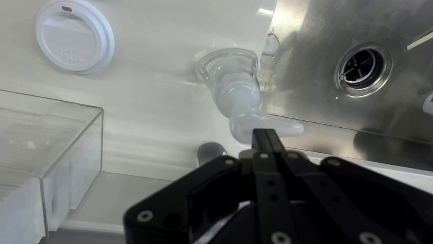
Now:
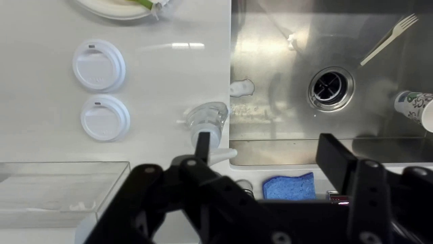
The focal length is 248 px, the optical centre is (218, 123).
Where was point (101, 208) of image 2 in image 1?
[51, 172]
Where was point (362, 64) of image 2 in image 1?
[408, 48]
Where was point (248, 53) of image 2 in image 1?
out of view
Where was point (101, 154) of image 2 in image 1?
[63, 90]
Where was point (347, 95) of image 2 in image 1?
[378, 81]
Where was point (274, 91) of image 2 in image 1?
[299, 58]
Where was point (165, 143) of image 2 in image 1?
[159, 93]
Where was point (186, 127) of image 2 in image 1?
[194, 77]
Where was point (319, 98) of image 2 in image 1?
[345, 78]
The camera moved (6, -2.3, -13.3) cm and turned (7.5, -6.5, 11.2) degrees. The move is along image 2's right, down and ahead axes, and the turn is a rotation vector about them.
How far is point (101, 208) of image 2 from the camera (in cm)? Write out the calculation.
In image 1: (51, 172)
Lens distortion: small
Without the rotation = (51, 172) rotated by (-7.5, 6.5, -11.2) degrees = (98, 231)
Disparity in y = 231 - 208 = 23 px
Pixels from centre = 231 - 123 = 108 px
Depth = (focal length × move down - pixels from centre × move ahead) / disparity = (248 × (-2.3) - 108 × (-13.3)) / 23 = (-570.4 - (-1436.4)) / 23 = 866 / 23 = 37.7 cm
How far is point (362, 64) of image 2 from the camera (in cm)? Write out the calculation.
In image 1: (408, 48)
Lens distortion: small
Without the rotation = (408, 48) rotated by (-7.5, 6.5, -11.2) degrees = (431, 37)
Disparity in x = 431 - 362 = 69 px
Pixels from centre = 431 - 218 = 213 px
Depth = (focal length × move right - pixels from centre × move ahead) / disparity = (248 × 6 - 213 × (-13.3)) / 69 = (1488 - (-2832.9)) / 69 = 4320.9 / 69 = 62.6 cm
